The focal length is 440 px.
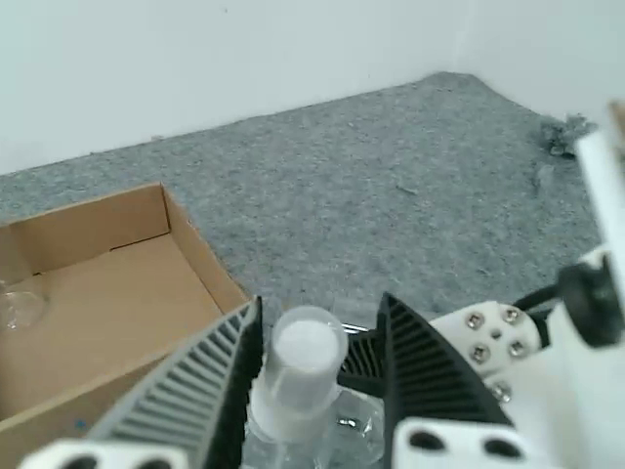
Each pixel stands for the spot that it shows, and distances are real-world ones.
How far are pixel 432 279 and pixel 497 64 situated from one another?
1.641 ft

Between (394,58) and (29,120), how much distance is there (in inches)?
20.59

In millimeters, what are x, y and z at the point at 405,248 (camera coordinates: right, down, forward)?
(102, 9, 479)

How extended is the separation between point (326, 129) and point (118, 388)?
1.464ft

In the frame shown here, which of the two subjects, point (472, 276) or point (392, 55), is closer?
point (472, 276)

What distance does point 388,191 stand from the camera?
54.2 centimetres

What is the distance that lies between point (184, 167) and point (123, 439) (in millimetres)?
506

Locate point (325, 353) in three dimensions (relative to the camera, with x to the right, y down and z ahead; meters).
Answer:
(0.004, 0.031, 0.122)

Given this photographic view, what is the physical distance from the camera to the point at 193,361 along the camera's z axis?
3.90 inches

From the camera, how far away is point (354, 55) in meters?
0.667

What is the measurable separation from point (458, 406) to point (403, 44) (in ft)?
2.362

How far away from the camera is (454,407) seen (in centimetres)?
8.1

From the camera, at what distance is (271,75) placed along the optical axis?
61.5 cm

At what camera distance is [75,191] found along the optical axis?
50.5cm

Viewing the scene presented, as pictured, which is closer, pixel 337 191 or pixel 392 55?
pixel 337 191

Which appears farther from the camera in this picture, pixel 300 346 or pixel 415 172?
pixel 415 172

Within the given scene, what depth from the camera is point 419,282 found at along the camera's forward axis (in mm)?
447

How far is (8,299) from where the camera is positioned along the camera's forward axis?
1.215 feet

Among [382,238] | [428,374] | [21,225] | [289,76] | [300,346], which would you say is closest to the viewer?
[428,374]

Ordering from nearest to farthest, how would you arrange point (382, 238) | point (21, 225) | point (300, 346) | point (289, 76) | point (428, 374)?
point (428, 374) → point (300, 346) → point (21, 225) → point (382, 238) → point (289, 76)

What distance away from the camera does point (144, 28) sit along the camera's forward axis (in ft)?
1.610

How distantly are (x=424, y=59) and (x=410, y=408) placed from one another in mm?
765

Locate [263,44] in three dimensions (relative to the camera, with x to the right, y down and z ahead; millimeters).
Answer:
(-63, -253, 570)
